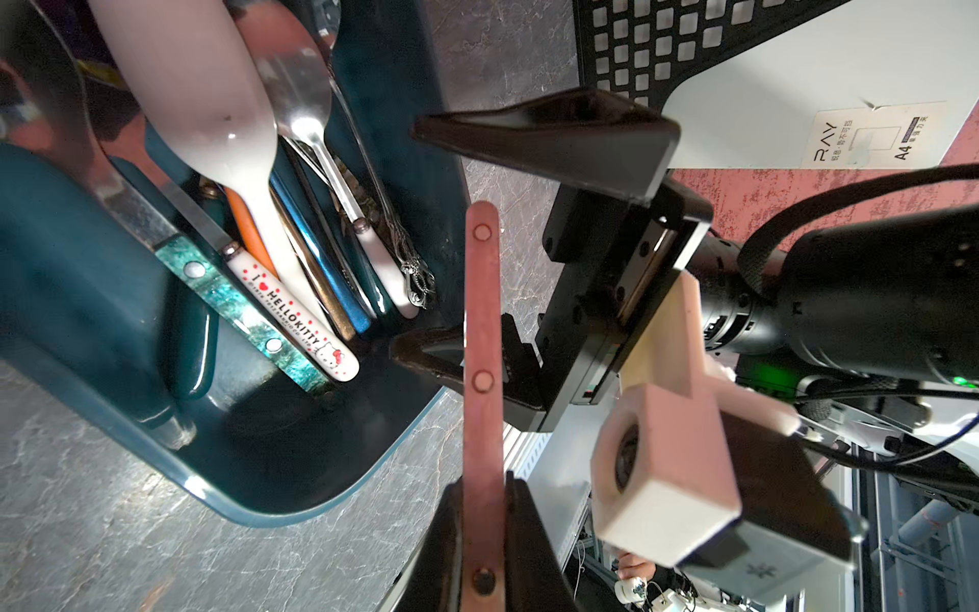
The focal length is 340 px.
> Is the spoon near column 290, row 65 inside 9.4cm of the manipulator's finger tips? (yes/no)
No
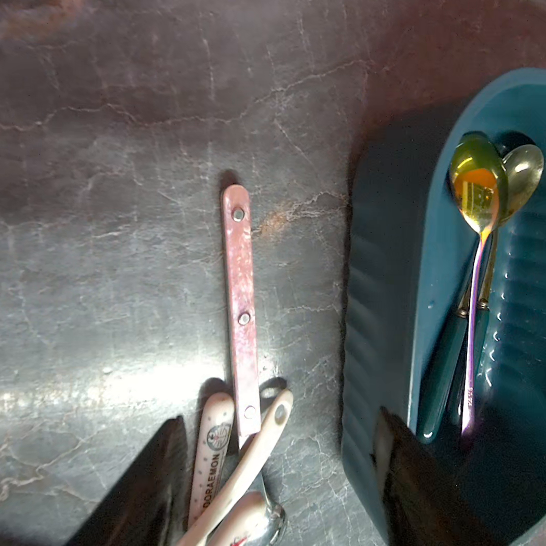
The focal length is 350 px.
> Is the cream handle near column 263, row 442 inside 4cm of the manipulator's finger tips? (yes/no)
No
